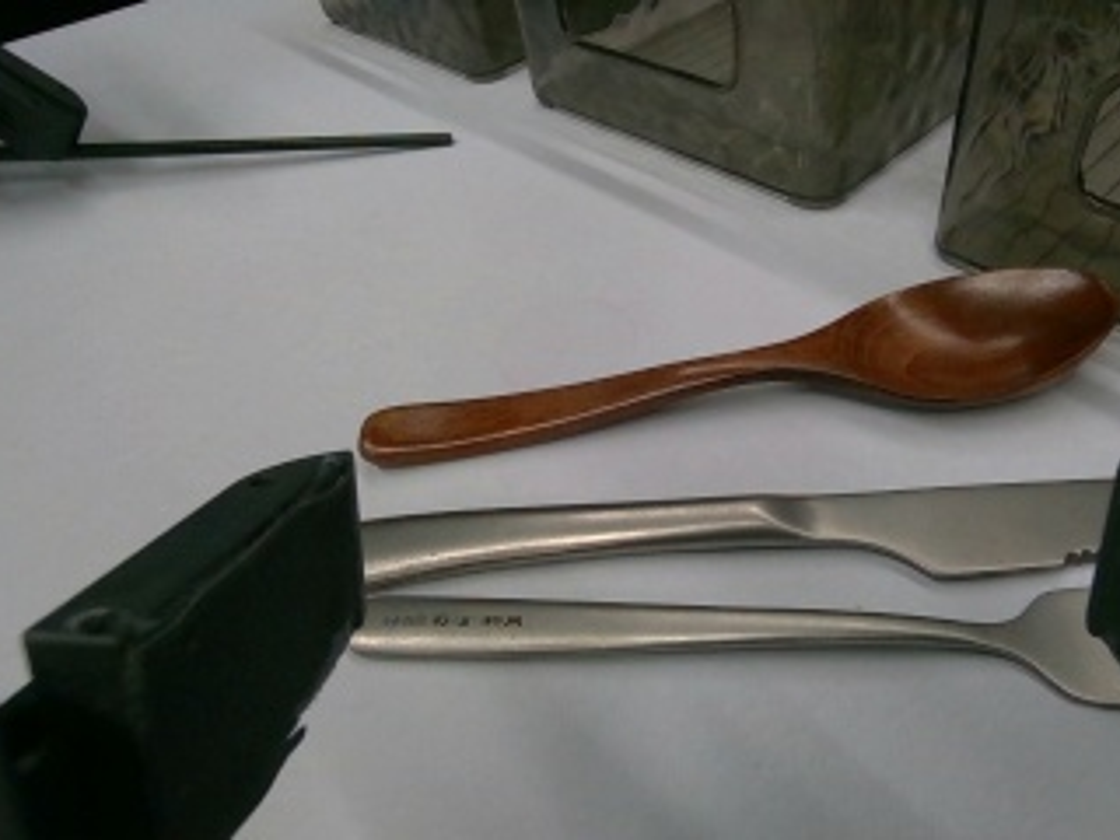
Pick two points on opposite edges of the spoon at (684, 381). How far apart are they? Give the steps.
True size ≈ 17.9 cm
Opposite edges: (362, 427), (1114, 320)
Size in pixels = √((1114 - 362)² + (427 - 320)²) = 760 px
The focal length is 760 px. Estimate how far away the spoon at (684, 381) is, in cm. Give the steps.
Depth = focal length × true size / size in pixels = 760 × 17.9 / 760 = 17.9 cm
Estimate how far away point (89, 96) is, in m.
0.381
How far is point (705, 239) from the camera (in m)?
0.236
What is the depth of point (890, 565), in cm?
15.3
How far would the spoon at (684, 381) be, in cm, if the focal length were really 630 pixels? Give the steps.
Depth = focal length × true size / size in pixels = 630 × 17.9 / 760 = 14.8 cm
